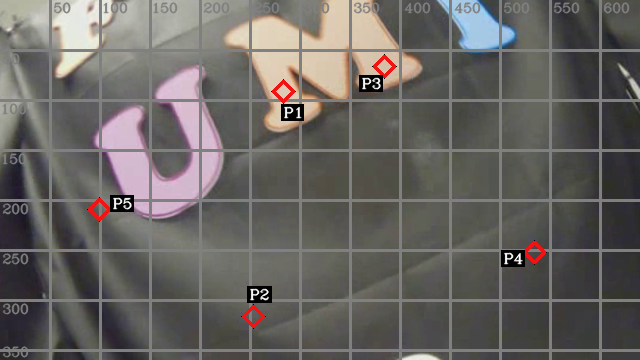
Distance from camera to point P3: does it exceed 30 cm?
yes
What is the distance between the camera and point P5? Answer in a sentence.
Measured from the camera, point P5 is 75.8 cm away.
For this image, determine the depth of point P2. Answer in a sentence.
The picture puts point P2 at a depth of 65.9 cm.
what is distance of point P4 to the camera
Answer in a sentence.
Seen from the camera, point P4 lies at a depth of 62.5 cm.
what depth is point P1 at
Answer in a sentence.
The depth of point P1 is 75.4 cm.
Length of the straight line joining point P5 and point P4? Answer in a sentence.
The actual distance between point P5 and point P4 is close to 91.3 cm.
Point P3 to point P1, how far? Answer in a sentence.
In the real scene, point P3 and point P1 are separated by 20.8 cm, point to point.
